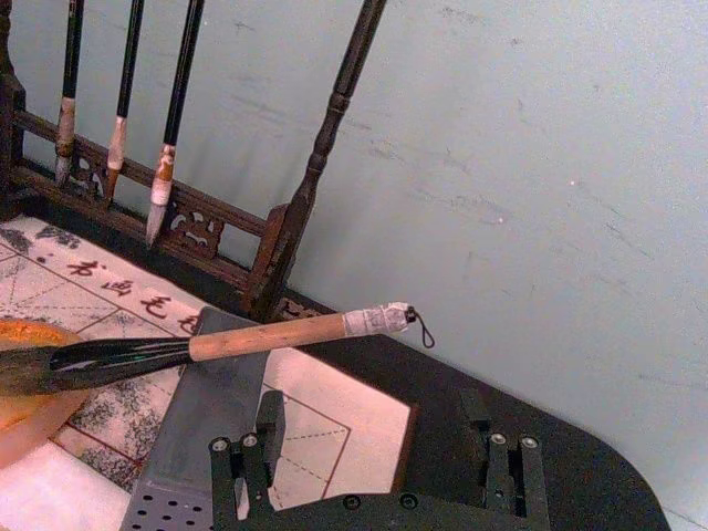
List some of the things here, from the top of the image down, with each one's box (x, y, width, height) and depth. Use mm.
1. dark wooden brush rack: [0, 0, 385, 322]; 329 mm
2. large calligraphy brush: [146, 0, 59, 249]; 306 mm
3. large calligraphy brush: [55, 0, 29, 186]; 315 mm
4. large calligraphy brush: [104, 0, 40, 202]; 310 mm
5. white calligraphy practice mat: [0, 217, 410, 314]; 311 mm
6. large calligraphy brush: [0, 303, 419, 92]; 202 mm
7. gray rectangular box: [121, 308, 147, 223]; 218 mm
8. orange bowl: [0, 320, 90, 148]; 216 mm

